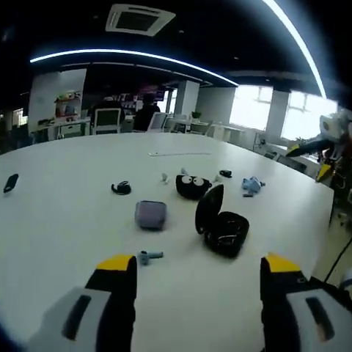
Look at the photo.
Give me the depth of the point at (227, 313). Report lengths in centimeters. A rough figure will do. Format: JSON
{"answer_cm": 10}
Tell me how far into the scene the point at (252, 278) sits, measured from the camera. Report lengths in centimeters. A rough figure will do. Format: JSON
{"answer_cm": 14}
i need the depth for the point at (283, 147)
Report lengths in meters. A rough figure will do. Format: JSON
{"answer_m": 2.14}
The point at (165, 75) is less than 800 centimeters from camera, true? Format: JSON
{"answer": true}
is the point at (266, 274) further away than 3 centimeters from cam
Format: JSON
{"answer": true}
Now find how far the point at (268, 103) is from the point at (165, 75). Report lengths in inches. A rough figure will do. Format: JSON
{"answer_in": 163}
